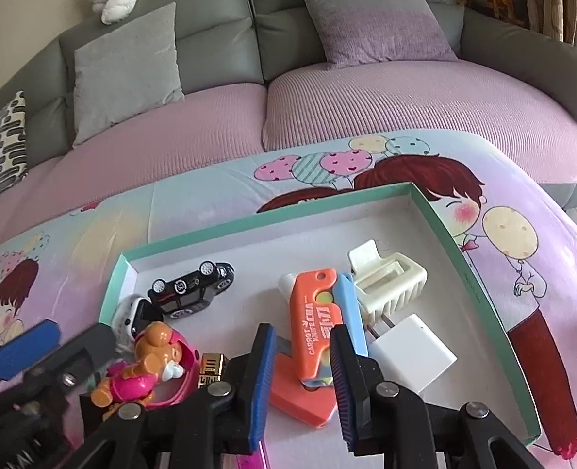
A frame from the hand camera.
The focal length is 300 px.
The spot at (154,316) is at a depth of 22 cm.
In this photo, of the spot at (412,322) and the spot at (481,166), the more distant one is the spot at (481,166).
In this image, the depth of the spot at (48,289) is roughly 30 cm.
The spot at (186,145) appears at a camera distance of 52 cm.
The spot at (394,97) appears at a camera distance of 49 cm.
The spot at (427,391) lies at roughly 16 cm from the camera.
